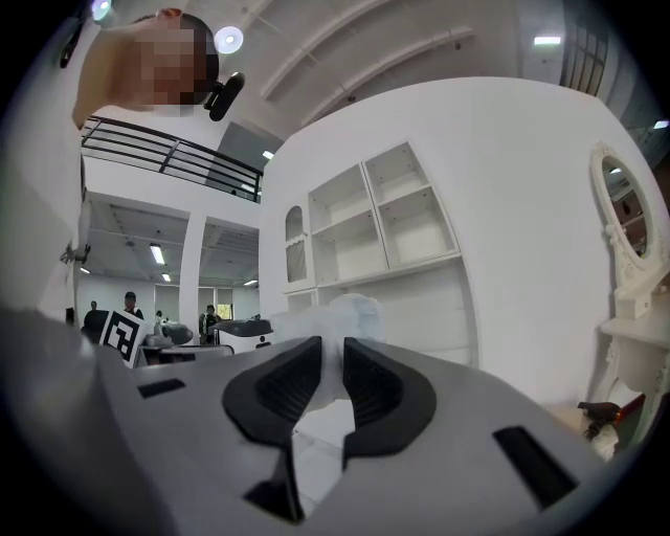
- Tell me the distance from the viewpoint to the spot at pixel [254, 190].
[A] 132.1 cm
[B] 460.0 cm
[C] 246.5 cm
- [C] 246.5 cm
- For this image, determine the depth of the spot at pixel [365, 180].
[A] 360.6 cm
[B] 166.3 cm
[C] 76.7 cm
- [C] 76.7 cm
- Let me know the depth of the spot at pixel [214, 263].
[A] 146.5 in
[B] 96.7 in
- [A] 146.5 in
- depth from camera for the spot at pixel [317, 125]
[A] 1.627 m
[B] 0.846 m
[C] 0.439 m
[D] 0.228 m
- [A] 1.627 m
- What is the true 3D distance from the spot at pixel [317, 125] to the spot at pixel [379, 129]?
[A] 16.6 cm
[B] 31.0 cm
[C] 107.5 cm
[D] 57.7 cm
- [C] 107.5 cm
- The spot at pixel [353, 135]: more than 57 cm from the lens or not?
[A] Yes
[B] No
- [A] Yes
